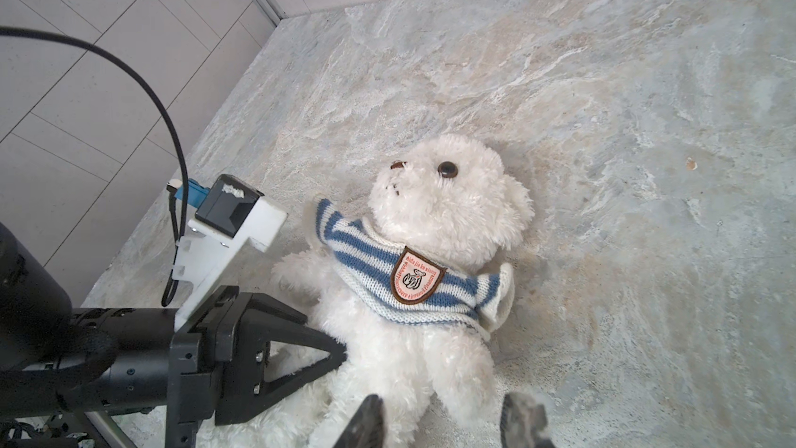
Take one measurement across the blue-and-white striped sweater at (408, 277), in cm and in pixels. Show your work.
Actual span ≈ 13.0 cm
Edge pixels: (331, 250), (501, 311)
Span in pixels = sqrt((501 - 331)^2 + (311 - 250)^2) = 181 px
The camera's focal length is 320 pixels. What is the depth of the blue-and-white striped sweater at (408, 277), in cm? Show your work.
Distance from the camera = focal length * actual span / span in pixels = 320 * 13.0 / 181 = 23.0 cm
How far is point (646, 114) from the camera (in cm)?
30.4
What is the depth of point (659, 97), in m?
0.307
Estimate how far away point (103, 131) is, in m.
0.552
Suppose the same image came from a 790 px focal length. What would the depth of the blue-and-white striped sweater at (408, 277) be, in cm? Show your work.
Distance from the camera = focal length * actual span / span in pixels = 790 * 13.0 / 181 = 56.7 cm
